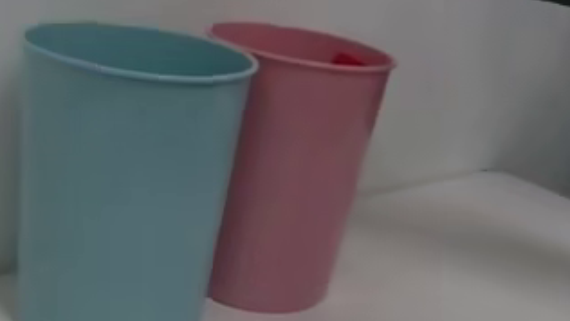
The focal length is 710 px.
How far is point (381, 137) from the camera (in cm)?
86.9
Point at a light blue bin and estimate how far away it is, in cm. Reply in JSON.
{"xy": [125, 166], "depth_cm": 44.1}
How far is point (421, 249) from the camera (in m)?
0.771
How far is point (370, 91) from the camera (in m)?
0.546
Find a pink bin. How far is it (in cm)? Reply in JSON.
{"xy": [309, 119], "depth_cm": 53.8}
